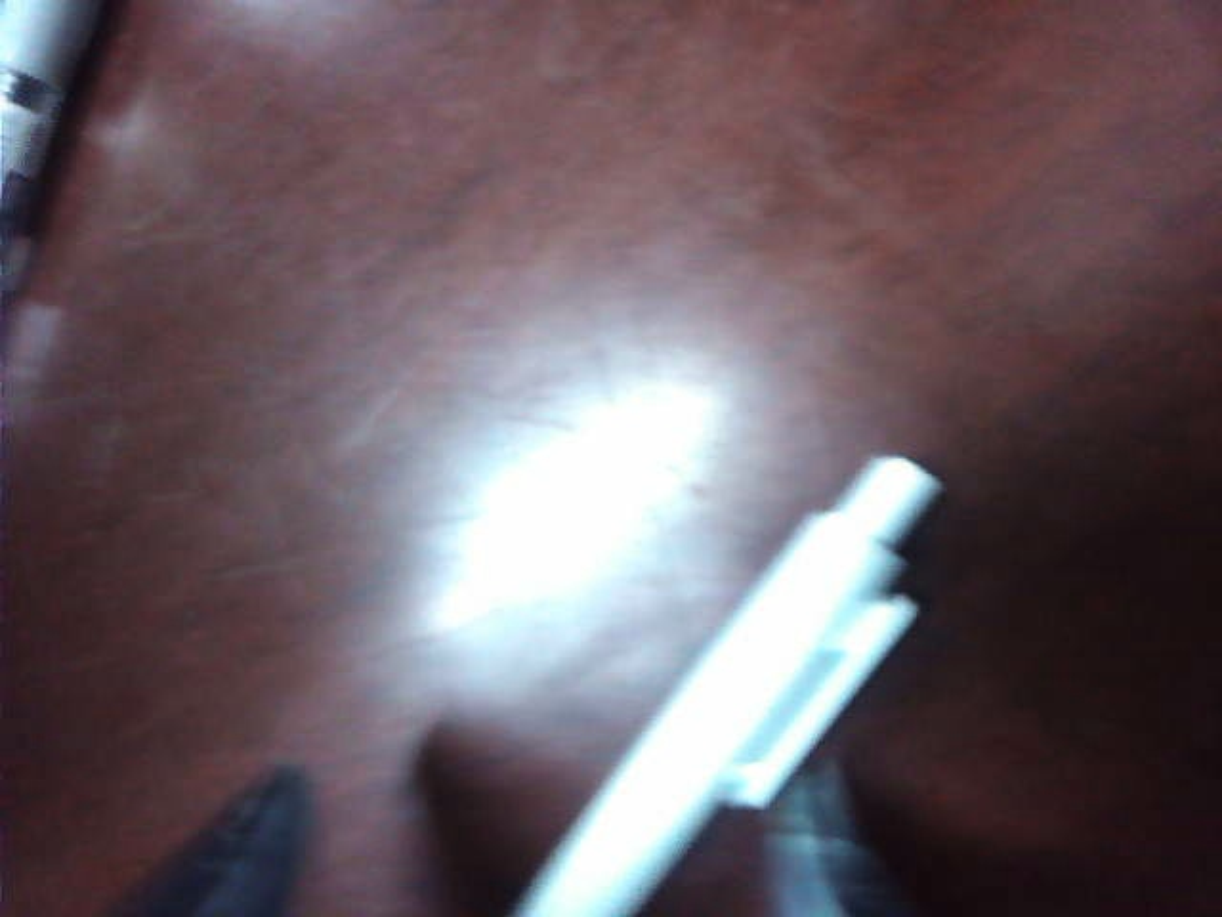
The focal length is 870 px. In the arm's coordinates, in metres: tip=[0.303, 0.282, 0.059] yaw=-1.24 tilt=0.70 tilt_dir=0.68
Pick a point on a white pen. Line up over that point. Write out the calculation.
White pen: pixel (44, 33)
Where the gripper would land: (570, 772)
Error right in the picture ≈ -0.082 m
Error up in the picture ≈ 0.102 m
Picture right, in the arm's axes = (cos(yaw), sin(yaw)) = (cos(-1.24), sin(-1.24)) = (0.325, -0.946)
Picture up, in the arm's axes = (-sin(yaw), cos(yaw)) = (0.946, 0.325)
Move = error right × picture right + error up × picture up = -0.082 × (0.325, -0.946) + 0.102 × (0.946, 0.325) = (0.070, 0.111) m
Goal = tip + move = (0.303, 0.282) + (0.070, 0.111) = (0.373, 0.393) m
Distance to move = √(0.070² + 0.111²) = 0.131 m
Lined up before the move (within 0.02 m)? 0.131 ≥ 0.02, so no
